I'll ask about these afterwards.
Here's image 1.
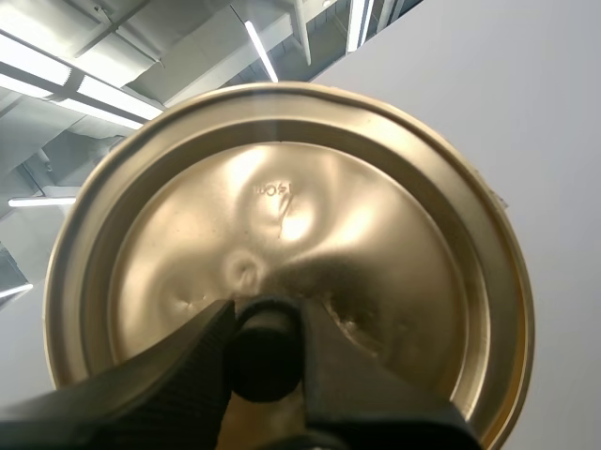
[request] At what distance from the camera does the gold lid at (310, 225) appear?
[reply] around 0.13m
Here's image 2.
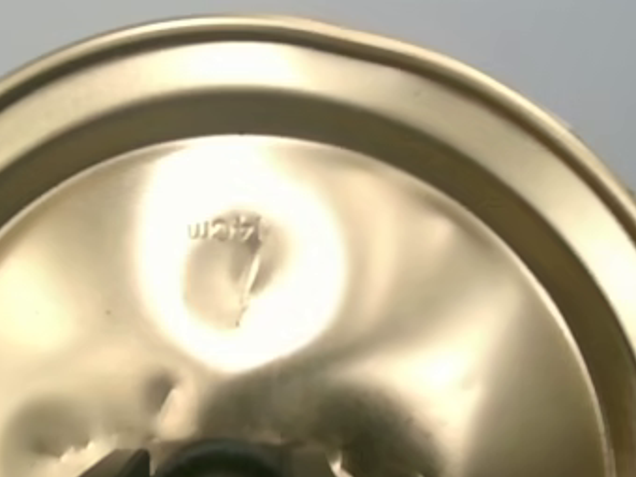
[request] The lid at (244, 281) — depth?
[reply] around 0.13m
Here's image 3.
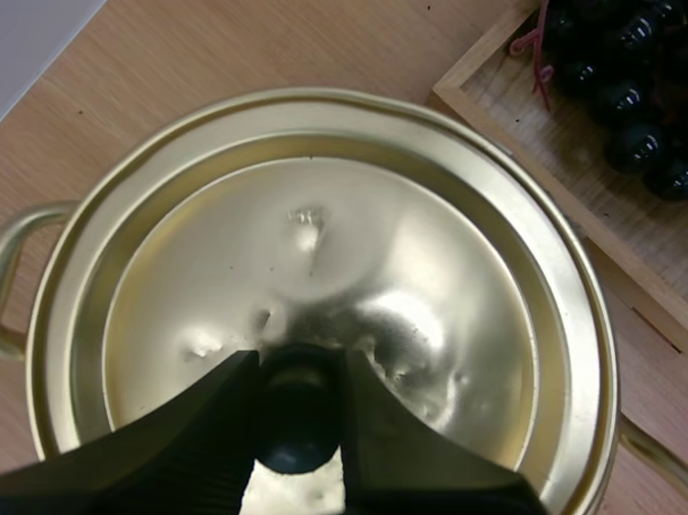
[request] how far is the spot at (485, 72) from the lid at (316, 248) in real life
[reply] around 0.12m
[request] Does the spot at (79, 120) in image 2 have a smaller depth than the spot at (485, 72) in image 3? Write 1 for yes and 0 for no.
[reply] 1
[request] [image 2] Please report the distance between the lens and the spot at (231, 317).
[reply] around 0.13m
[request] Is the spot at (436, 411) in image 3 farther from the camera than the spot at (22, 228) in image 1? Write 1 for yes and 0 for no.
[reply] 0
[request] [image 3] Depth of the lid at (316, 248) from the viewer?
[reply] around 0.14m
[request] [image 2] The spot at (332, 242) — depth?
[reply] around 0.13m
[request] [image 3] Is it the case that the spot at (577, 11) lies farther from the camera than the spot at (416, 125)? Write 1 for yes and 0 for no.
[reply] 1
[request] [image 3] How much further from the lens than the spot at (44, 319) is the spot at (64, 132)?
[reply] around 0.08m
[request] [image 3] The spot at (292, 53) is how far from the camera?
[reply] around 0.21m
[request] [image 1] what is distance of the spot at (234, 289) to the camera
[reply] around 0.13m
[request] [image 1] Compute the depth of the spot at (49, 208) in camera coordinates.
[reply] around 2.70m
